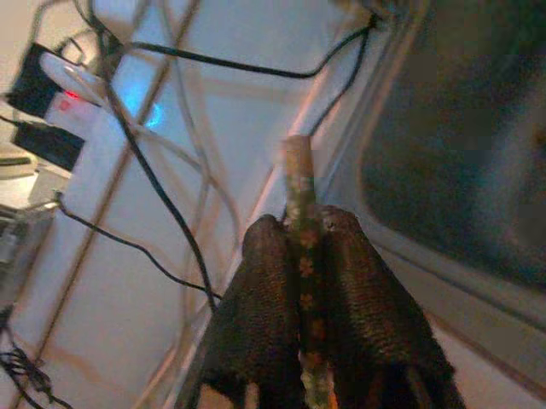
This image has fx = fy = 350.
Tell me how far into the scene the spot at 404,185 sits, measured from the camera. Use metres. roughly 0.327 m
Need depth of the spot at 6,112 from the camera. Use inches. roughly 15.8 in
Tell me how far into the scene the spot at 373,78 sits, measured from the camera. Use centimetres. roughly 36.2 cm
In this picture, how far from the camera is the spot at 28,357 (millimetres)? roughly 380 mm
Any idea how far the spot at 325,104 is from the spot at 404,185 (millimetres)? roughly 149 mm
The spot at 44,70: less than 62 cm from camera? yes
